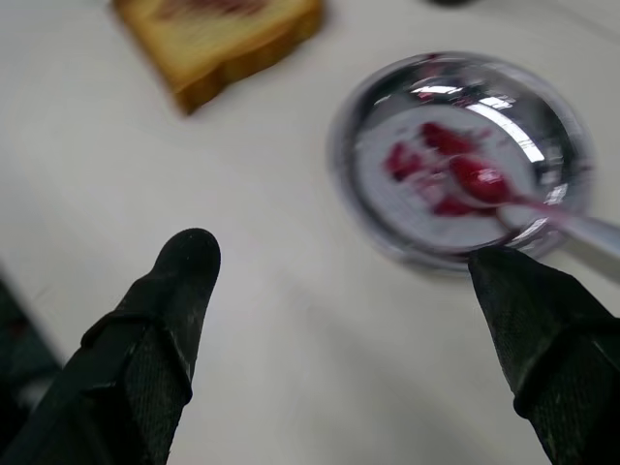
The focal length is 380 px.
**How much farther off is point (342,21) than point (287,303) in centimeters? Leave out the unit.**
7.1

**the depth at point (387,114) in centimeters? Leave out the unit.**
24.5

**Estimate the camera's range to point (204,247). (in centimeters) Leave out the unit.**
9.6

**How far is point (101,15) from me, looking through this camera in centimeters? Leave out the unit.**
29.6

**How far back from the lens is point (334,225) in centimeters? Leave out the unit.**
22.5

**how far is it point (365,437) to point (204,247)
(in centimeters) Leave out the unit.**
12.3

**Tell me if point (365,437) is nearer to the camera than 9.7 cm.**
nope

